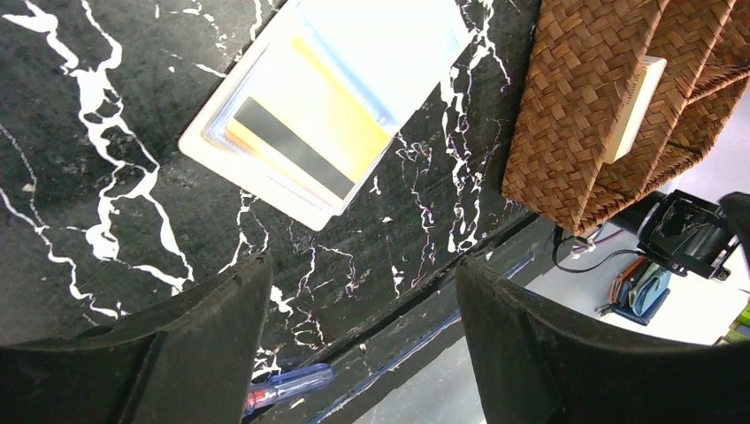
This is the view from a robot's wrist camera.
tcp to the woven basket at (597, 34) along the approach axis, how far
0.165 m.
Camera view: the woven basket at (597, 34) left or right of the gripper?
Right.
